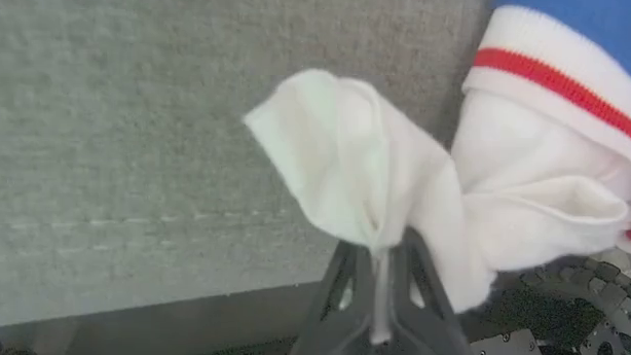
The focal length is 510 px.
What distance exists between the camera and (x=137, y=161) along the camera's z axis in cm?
10.4

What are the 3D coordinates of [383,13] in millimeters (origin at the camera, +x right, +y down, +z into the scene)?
(15, -36, 111)

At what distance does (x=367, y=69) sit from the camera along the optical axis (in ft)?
0.37

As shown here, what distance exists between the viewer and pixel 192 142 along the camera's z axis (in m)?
0.11

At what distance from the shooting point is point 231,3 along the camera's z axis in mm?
99

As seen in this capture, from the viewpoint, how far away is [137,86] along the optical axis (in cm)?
9.9

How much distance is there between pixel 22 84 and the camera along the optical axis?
9.3 cm

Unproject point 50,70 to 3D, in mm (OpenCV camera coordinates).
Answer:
(-44, -18, 93)

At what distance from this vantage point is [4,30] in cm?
8.9

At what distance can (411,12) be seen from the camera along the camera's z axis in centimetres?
11.3

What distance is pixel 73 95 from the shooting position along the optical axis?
96 mm
